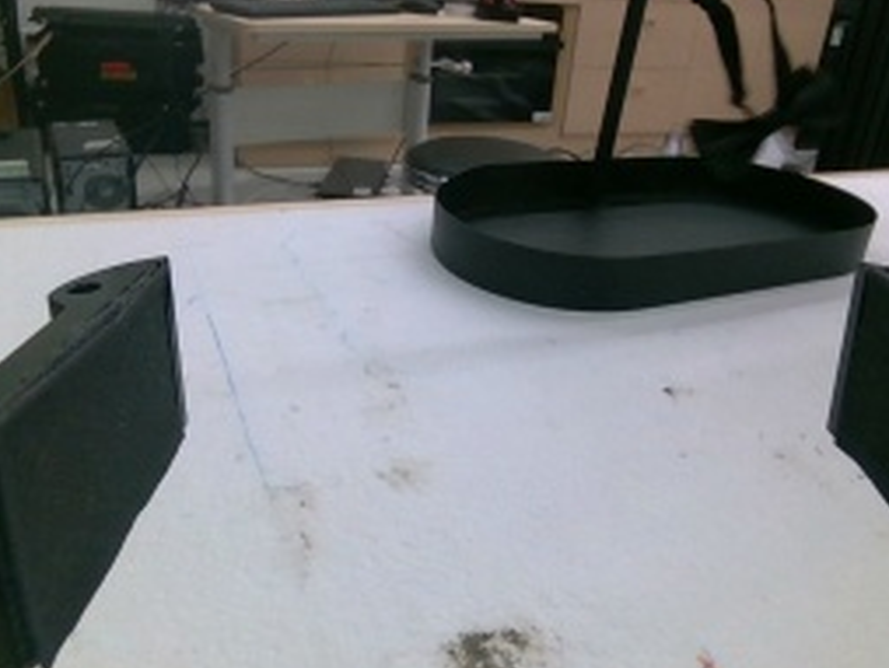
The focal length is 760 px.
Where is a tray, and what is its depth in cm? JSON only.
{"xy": [617, 232], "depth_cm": 49.2}
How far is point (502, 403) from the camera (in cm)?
30.0
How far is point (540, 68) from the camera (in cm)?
292.2
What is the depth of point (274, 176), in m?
2.690
